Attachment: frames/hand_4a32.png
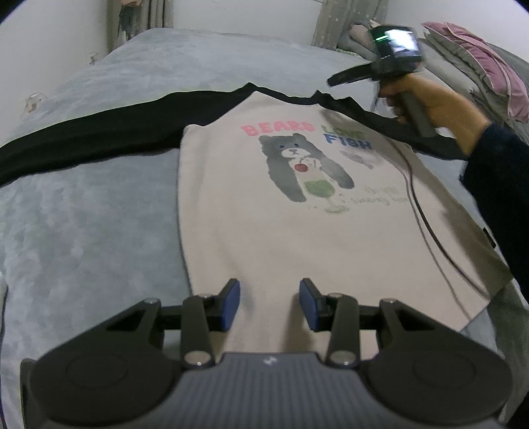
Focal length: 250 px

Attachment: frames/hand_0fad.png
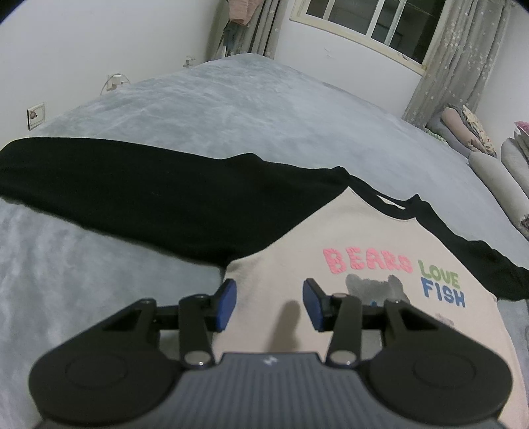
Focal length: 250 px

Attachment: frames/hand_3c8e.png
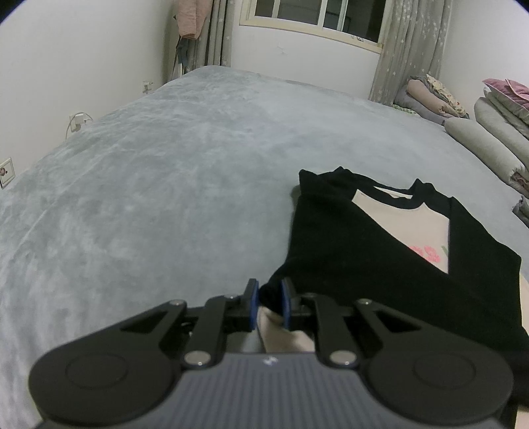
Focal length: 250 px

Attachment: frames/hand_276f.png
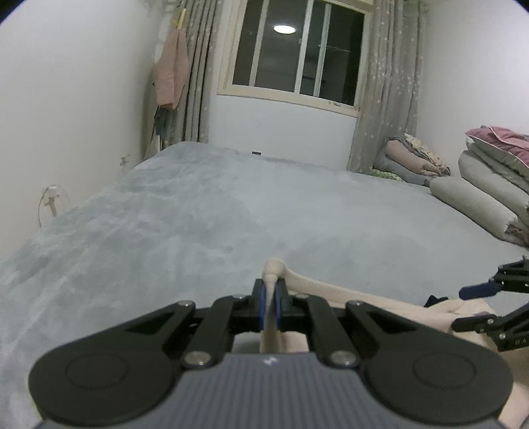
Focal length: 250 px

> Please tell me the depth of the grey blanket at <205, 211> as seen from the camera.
0.464 m
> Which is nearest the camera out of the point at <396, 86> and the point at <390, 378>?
the point at <390, 378>
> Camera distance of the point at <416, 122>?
2.158 m
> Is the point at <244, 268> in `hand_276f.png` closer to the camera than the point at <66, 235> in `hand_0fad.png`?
no
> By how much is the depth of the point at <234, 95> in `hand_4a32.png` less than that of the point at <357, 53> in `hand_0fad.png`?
1.483 m
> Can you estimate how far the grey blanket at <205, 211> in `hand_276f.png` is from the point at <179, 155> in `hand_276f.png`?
0.591 m
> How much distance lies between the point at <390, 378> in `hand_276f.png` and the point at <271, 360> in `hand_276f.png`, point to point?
0.033 m
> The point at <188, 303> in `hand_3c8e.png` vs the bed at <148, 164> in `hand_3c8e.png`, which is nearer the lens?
the point at <188, 303> in `hand_3c8e.png`
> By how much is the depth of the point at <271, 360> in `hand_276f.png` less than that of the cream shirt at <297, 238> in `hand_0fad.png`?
0.156 m
